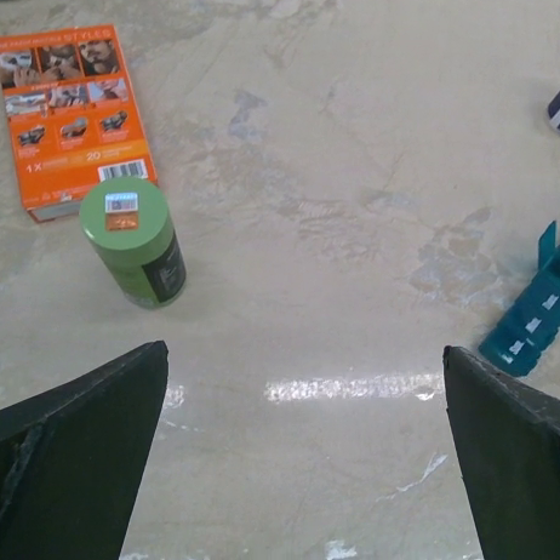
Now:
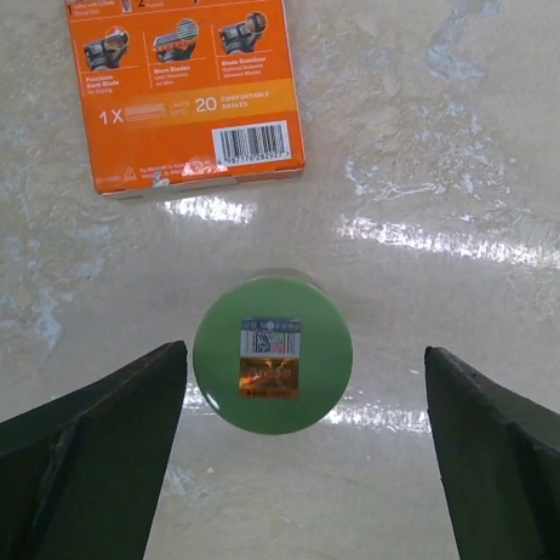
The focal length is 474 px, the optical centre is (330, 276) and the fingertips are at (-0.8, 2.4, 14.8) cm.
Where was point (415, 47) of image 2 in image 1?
[221, 126]
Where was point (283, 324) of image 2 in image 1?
[128, 196]
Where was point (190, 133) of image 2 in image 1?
[84, 171]
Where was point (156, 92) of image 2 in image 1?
[62, 153]
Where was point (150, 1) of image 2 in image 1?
[58, 111]
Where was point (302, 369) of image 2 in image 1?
[140, 214]
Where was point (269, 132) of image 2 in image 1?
[133, 166]
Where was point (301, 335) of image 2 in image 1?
[138, 199]
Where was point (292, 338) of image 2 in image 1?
[133, 201]
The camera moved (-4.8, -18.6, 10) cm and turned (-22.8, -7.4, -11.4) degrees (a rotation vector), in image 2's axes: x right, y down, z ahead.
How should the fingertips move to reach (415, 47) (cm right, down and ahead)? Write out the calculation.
Match in image 1: (221, 126)
Lens distortion: small
With the camera's turn undone = (221, 126) rotated by (22.8, 7.4, 11.4) degrees = (326, -139)
Shift in y = -139 - 47 = -186 px
Pixels from centre = -139 - 276 = -415 px
Depth = (focal length · move down - pixels from centre · move ahead) / shift = (474 · (-18.6) - (-415) · 10) / (-186) = (-8816.4 - (-4150)) / (-186) = -4666.4 / (-186) = 25.1 cm
Right of the camera = (x - centre x) · depth / focal length = (415 - 330) · 25.1 / 474 = 4.5 cm
Down from the camera = (y - centre y) · depth / focal length = (47 - 276) · 25.1 / 474 = -12.1 cm
Offset = (right, down, depth) - fingertips = (4.5, -12.1, 25.1) - (-0.8, 2.4, 14.8) = (5.3, -14.5, 10.3) cm
If I closed now, would that point be between the fingertips? no
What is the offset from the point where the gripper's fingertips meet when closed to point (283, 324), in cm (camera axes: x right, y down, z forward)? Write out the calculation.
Match in image 1: (128, 196)
Lens distortion: small
With the camera's turn undone = (128, 196) rotated by (22.8, 7.4, 11.4) degrees = (210, -55)
Shift in y = -55 - 324 = -379 px
Pixels from centre = -55 - 276 = -331 px
Depth = (focal length · move down - pixels from centre · move ahead) / shift = (474 · (-18.6) - (-331) · 10) / (-379) = (-8816.4 - (-3310)) / (-379) = -5506.4 / (-379) = 14.5 cm
Right of the camera = (x - centre x) · depth / focal length = (283 - 330) · 14.5 / 474 = -1.4 cm
Down from the camera = (y - centre y) · depth / focal length = (324 - 276) · 14.5 / 474 = 1.5 cm
Offset = (right, down, depth) - fingertips = (-1.4, 1.5, 14.5) - (-0.8, 2.4, 14.8) = (-0.6, -0.9, -0.3) cm
If I closed now, would that point be between the fingertips? maybe
